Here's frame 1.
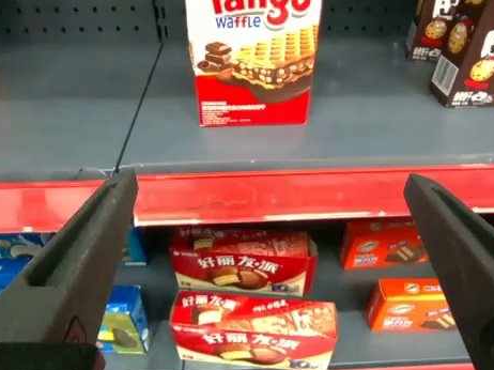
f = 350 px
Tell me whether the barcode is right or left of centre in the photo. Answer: right
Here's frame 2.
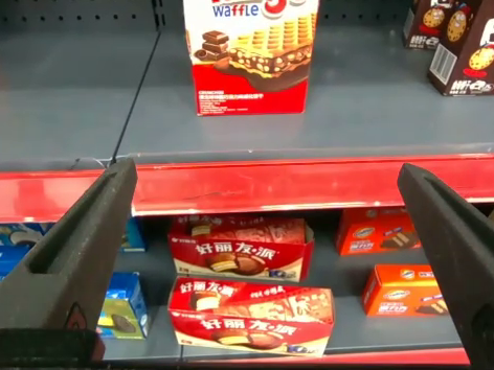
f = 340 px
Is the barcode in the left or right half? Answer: right
